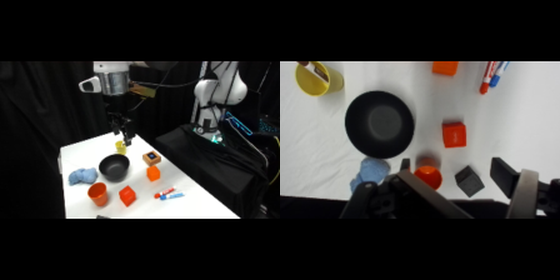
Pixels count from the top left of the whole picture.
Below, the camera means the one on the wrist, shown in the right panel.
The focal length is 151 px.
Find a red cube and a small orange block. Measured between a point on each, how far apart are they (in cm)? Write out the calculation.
Red cube: pixel (454, 134), depth ~ 39.8 cm
Small orange block: pixel (445, 68), depth ~ 37.0 cm
Difference in the image plane ~ 16.4 cm
Depth difference = 39.8 - 37.0 = 2.8 cm
Total distance = sqrt(difference in the image plane**2 + depth difference**2) = sqrt(16.4**2 + 2.8**2) = 16.6 cm
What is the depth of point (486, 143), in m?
0.449
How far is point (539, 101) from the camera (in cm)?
41.4
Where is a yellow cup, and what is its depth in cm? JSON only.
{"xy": [319, 78], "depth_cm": 36.6}
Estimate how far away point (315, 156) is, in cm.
48.3
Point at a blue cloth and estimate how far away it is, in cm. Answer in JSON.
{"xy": [370, 171], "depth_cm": 43.5}
